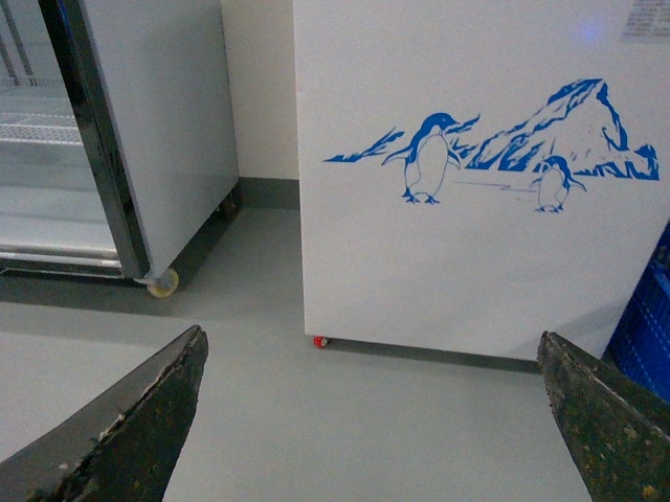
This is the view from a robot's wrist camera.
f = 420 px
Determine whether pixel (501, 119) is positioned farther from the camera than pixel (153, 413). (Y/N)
Y
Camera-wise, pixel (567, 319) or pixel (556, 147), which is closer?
pixel (556, 147)
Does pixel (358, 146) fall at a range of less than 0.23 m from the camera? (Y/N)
N
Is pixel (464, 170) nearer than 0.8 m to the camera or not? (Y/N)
Y
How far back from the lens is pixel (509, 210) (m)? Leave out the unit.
0.543
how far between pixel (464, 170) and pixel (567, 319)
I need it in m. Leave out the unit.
0.282
